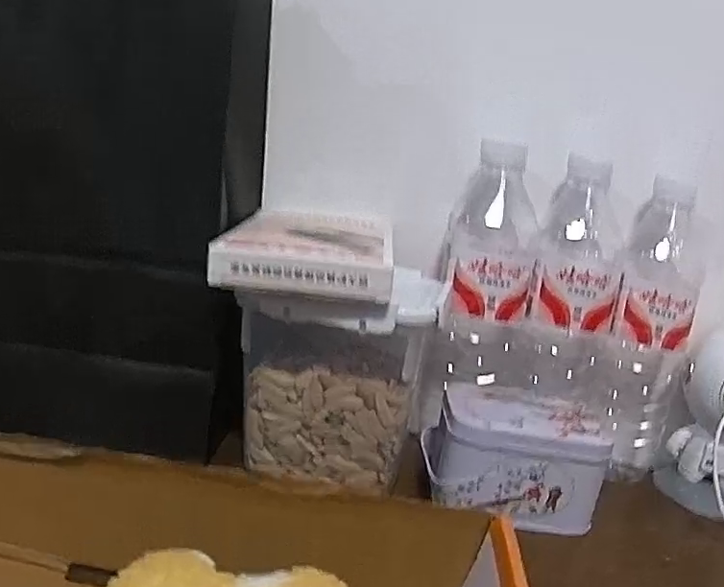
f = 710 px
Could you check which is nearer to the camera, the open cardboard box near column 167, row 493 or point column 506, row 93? The open cardboard box near column 167, row 493.
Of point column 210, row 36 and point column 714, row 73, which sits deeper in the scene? Point column 714, row 73.
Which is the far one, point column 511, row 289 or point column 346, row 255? Point column 511, row 289.
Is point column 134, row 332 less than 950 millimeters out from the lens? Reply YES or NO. YES.
